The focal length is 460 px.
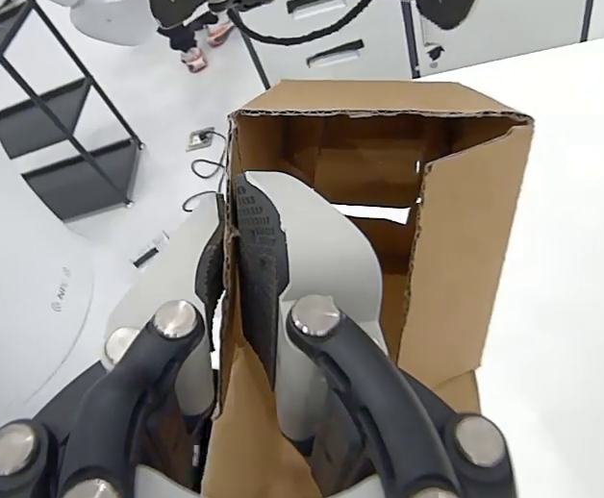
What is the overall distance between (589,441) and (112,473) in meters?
0.481

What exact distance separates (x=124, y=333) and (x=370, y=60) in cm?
112.8

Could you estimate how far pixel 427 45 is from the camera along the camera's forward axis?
1.047m

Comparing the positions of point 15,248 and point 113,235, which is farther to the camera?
point 113,235

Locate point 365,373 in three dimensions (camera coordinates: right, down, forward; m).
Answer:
(0.009, 0.020, 0.076)

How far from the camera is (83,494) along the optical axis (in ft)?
0.193

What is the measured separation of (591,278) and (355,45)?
30.40 inches

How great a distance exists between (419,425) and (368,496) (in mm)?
12

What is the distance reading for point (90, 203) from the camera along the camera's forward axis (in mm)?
2047

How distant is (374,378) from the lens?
75mm

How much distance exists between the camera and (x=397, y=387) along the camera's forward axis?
0.242ft

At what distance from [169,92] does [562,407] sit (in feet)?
7.905

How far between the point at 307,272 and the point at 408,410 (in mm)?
28

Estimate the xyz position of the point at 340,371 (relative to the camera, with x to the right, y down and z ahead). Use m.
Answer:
(0.005, 0.020, 0.077)

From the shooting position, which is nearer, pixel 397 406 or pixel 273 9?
pixel 397 406

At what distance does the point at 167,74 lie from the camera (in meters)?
2.531

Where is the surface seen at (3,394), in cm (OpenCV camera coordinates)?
(-22.8, 11.1, 34.4)

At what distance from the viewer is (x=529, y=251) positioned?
54.3 centimetres

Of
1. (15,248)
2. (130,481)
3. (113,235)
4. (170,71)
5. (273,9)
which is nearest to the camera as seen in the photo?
(130,481)

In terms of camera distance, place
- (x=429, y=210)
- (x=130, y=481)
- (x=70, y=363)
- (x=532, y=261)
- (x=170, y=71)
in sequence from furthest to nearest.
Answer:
(x=170, y=71) → (x=532, y=261) → (x=70, y=363) → (x=429, y=210) → (x=130, y=481)

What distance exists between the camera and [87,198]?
2.059 meters

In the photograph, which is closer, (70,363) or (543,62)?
(70,363)

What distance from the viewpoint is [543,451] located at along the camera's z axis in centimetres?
43.6
